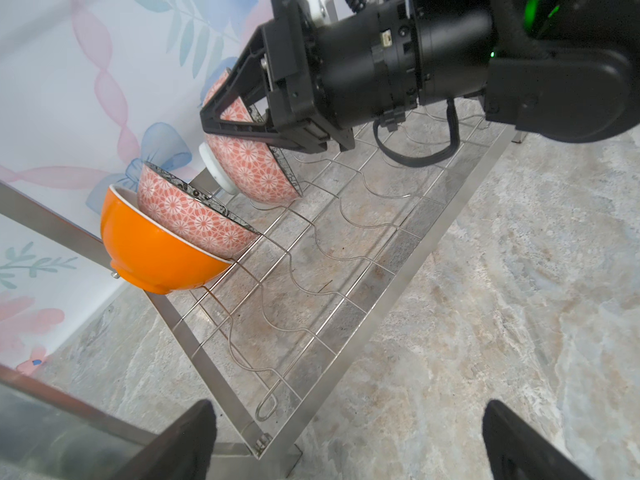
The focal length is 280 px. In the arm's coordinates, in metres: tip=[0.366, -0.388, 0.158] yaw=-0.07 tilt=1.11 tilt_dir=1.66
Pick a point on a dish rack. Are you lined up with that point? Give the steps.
Dish rack: pixel (274, 330)
Where the gripper would land if lowered straight down: (408, 441)
Gap right in the image ≈ -0.124 m
Gap up in the image ≈ 0.095 m
Image right, in the arm's axes = (cos(yaw), sin(yaw)) = (cos(-0.07), sin(-0.07)) = (0.998, -0.070)
Image up, in the arm's axes = (-sin(yaw), cos(yaw)) = (0.070, 0.998)
Move = gap right * image right + gap up * image up = -0.124 * (0.998, -0.070) + 0.095 * (0.070, 0.998) = (-0.117, 0.103) m
New position = tip + move = (0.366, -0.388) + (-0.117, 0.103) = (0.249, -0.285) m
Length of the move = sqrt((-0.117)^2 + 0.103^2) = 0.156 m
Lined up (within 0.02 m)? 0.156 >= 0.02, so no
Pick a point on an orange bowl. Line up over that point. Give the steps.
Orange bowl: pixel (163, 264)
Where the gripper would land if lowered straight down: (408, 441)
Gap right in the image ≈ -0.173 m
Gap up in the image ≈ 0.116 m
Image right, in the arm's axes = (cos(yaw), sin(yaw)) = (cos(-0.07), sin(-0.07)) = (0.998, -0.070)
Image up, in the arm's axes = (-sin(yaw), cos(yaw)) = (0.070, 0.998)
Move = gap right * image right + gap up * image up = -0.173 * (0.998, -0.070) + 0.116 * (0.070, 0.998) = (-0.165, 0.128) m
New position = tip + move = (0.366, -0.388) + (-0.165, 0.128) = (0.201, -0.260) m
Length of the move = sqrt((-0.165)^2 + 0.128^2) = 0.209 m
Already lined up (within 0.02 m)? 0.209 >= 0.02, so no
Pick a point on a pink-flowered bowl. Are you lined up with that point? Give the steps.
Pink-flowered bowl: pixel (191, 214)
Where the gripper would land if lowered straight down: (408, 441)
Gap right in the image ≈ -0.143 m
Gap up in the image ≈ 0.146 m
Image right, in the arm's axes = (cos(yaw), sin(yaw)) = (cos(-0.07), sin(-0.07)) = (0.998, -0.070)
Image up, in the arm's axes = (-sin(yaw), cos(yaw)) = (0.070, 0.998)
Move = gap right * image right + gap up * image up = -0.143 * (0.998, -0.070) + 0.146 * (0.070, 0.998) = (-0.132, 0.156) m
New position = tip + move = (0.366, -0.388) + (-0.132, 0.156) = (0.234, -0.232) m
Length of the move = sqrt((-0.132)^2 + 0.156^2) = 0.204 m
Lined up (within 0.02 m)? 0.204 >= 0.02, so no
